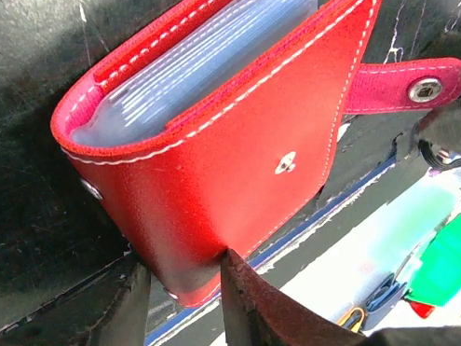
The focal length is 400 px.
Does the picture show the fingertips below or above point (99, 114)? Below
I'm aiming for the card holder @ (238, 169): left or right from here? Right
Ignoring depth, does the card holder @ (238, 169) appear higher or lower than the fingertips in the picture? Higher
